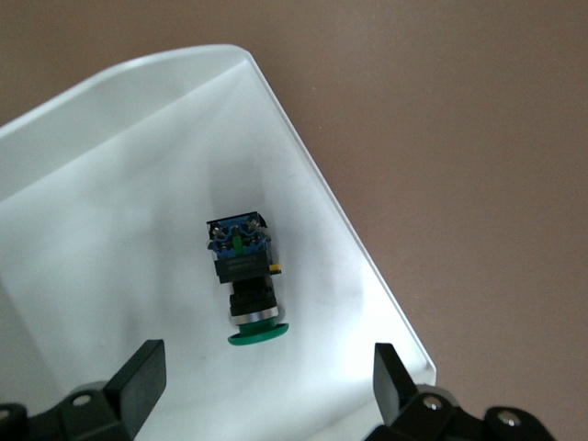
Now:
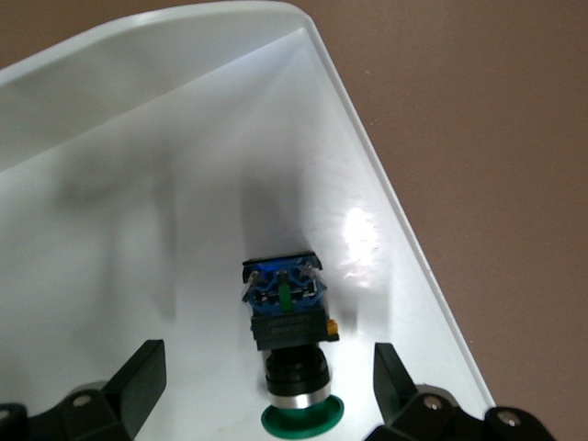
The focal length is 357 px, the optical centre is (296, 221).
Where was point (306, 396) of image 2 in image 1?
[258, 313]
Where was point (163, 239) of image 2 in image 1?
[155, 217]
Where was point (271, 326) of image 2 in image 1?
[228, 265]
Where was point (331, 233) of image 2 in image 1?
[275, 203]
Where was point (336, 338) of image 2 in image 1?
[279, 272]
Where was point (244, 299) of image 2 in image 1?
[209, 248]
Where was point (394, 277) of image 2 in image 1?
[324, 232]
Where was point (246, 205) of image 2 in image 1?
[213, 188]
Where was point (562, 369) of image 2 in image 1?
[492, 311]
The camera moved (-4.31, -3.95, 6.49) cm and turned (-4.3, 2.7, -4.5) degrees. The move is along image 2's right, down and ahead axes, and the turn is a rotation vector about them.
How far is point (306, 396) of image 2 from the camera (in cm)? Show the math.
Match in image 1: (258, 313)
Lens distortion: small
Corrected for the turn = (258, 313) rotated by (4.3, -2.7, 4.5) degrees = (236, 282)
Parallax in y = 282 - 396 = -114 px
Pixels from centre = 282 - 221 = 61 px
Depth = (focal length × move down - pixels from centre × move ahead) / parallax = (357 × (-3.95) - 61 × 6.49) / (-114) = (-1410.15 - 395.89) / (-114) = -1806.04 / (-114) = 15.8 cm
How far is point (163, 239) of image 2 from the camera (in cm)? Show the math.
Match in image 1: (155, 217)
Lens distortion: small
Corrected for the turn = (155, 217) rotated by (4.3, -2.7, 4.5) degrees = (136, 178)
Parallax in y = 178 - 239 = -61 px
Pixels from centre = 178 - 221 = -43 px
Depth = (focal length × move down - pixels from centre × move ahead) / parallax = (357 × (-3.95) - (-43) × 6.49) / (-61) = (-1410.15 - (-279.07)) / (-61) = -1131.08 / (-61) = 18.5 cm
